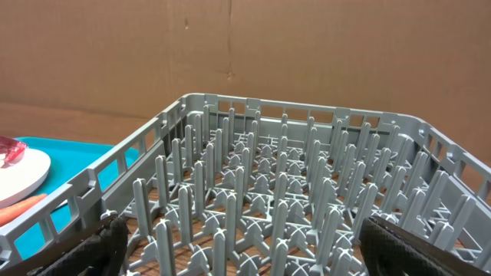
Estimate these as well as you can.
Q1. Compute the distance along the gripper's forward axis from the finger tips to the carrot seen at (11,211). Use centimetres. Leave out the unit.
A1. 17.2

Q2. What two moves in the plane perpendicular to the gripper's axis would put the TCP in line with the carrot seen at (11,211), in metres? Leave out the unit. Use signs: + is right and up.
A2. [-0.296, -0.146]

